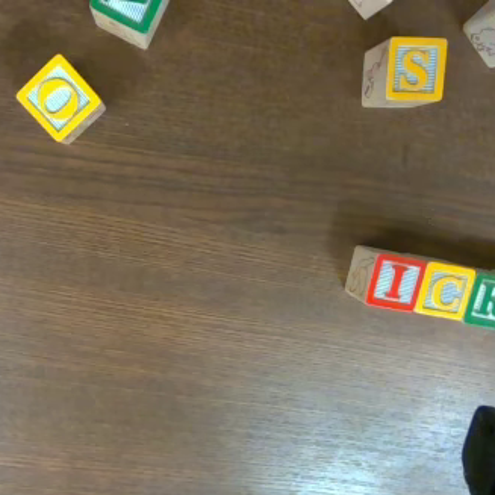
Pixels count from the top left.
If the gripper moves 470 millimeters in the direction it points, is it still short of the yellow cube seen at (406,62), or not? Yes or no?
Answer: No
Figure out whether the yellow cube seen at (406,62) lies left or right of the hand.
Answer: Right
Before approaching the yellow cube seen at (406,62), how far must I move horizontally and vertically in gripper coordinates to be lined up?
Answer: Right: 110 millimeters; up: 59 millimeters
